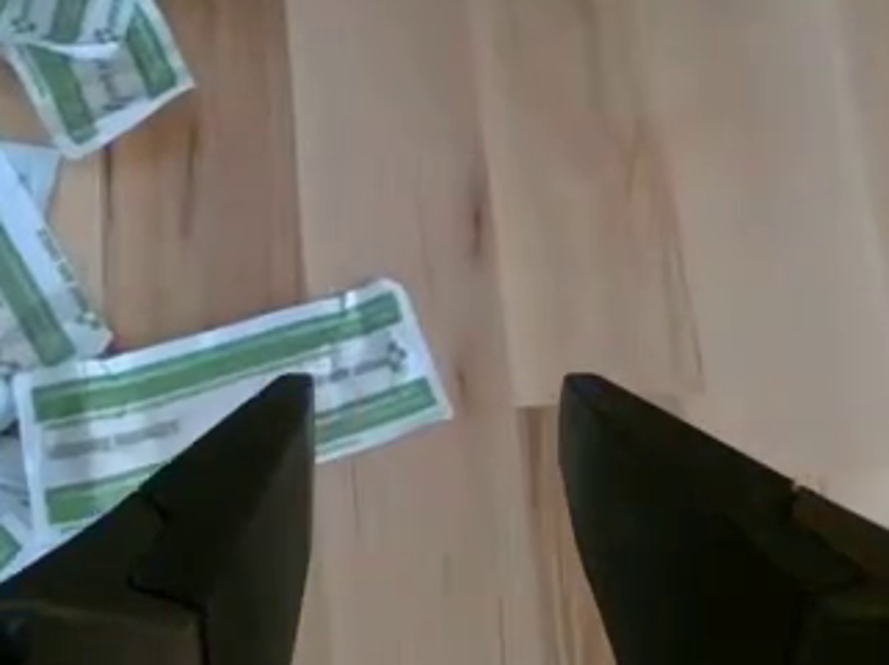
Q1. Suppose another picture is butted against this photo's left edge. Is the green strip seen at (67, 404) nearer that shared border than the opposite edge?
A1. yes

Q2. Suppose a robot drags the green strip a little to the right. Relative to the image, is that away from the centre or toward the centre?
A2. toward the centre

